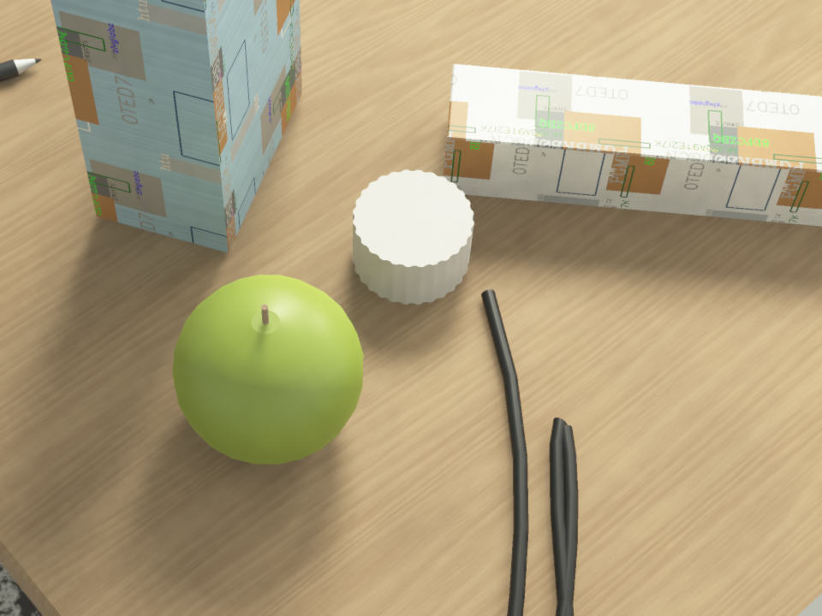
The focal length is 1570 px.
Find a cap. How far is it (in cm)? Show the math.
Position in the image: (412, 236)
Edge pixels: (413, 171), (413, 302)
Apparent span = 302 − 171 = 131 px
Physical span ≈ 5.7 cm
Depth = focal length × physical span ÷ apparent span = 1570 × 5.7 ÷ 131 = 68.3 cm
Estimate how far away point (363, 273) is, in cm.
67.4
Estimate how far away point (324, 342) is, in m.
0.59
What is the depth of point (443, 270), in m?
0.66
